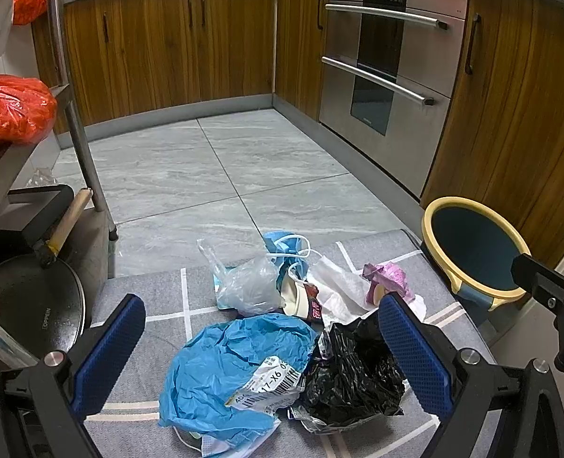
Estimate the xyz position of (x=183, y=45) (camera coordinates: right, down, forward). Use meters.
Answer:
(-0.453, -0.873, 1.119)

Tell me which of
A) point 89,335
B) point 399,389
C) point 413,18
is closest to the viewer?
point 89,335

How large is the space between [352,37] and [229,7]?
0.696 m

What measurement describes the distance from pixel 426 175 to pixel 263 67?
107.4 centimetres

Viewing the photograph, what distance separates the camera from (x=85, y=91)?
1036mm

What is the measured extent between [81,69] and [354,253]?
1395mm

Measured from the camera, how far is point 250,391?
22.5 cm

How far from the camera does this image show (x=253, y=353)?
0.280 metres

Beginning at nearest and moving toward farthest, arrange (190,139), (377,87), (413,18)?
(413,18) → (377,87) → (190,139)

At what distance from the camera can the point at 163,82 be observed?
1.202m

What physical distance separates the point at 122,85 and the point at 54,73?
1.212ft

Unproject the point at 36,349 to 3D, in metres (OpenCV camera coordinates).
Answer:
(-0.341, 0.178, 0.273)

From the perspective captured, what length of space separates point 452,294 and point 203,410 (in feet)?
1.263

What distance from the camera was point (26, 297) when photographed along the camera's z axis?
32.5cm

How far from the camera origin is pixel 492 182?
0.536 metres

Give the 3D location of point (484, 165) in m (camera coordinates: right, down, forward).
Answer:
(0.477, -0.140, 0.548)

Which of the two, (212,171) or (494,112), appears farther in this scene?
(212,171)

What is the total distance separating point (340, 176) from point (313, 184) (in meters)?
0.130

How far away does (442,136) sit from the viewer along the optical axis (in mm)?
640

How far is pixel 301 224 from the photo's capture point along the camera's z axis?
0.853 meters

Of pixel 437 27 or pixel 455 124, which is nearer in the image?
pixel 437 27

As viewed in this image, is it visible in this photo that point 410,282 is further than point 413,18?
No

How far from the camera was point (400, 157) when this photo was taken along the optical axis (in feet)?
2.666
